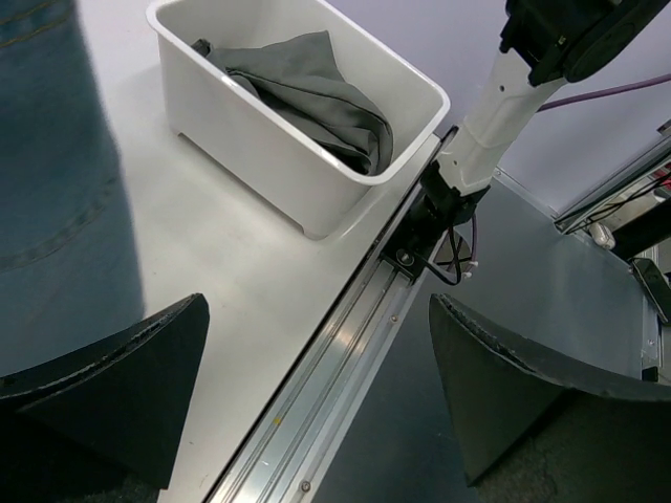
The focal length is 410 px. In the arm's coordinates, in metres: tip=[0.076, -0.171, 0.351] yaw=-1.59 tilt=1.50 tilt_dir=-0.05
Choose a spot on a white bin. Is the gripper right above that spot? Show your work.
White bin: pixel (259, 147)
Spot straight below the gripper: (202, 450)
Error right in the image ≈ -0.008 m (measured in the arm's xy plane; from this camera angle, the point appears right of the landing spot)
Error up in the image ≈ 0.324 m
Image right, in the arm's axes = (cos(yaw), sin(yaw)) = (cos(-1.59), sin(-1.59)) = (-0.019, -1.000)
Image up, in the arm's axes = (-sin(yaw), cos(yaw)) = (1.000, -0.019)
Move = error right · image right + error up · image up = -0.008 · (-0.019, -1.000) + 0.324 · (1.000, -0.019) = (0.324, 0.002) m
Goal = tip + move = (0.076, -0.171) + (0.324, 0.002) = (0.400, -0.169) m
Distance to move = √(0.324² + 0.002²) = 0.324 m
Lined up (within 0.02 m)? 0.324 ≥ 0.02, so no
